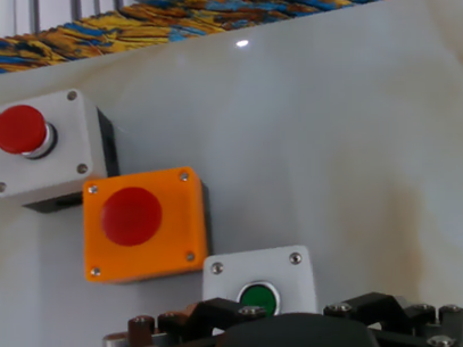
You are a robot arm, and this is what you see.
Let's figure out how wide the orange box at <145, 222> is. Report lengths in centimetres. Looks like 8.3 centimetres.
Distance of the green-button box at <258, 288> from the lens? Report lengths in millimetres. I'd say 331 millimetres.
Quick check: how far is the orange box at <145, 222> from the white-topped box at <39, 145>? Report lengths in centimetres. Close to 9.3 centimetres.
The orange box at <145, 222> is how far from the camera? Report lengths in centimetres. It's about 34.4 centimetres away.
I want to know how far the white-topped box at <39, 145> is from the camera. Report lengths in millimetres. It's about 356 millimetres away.
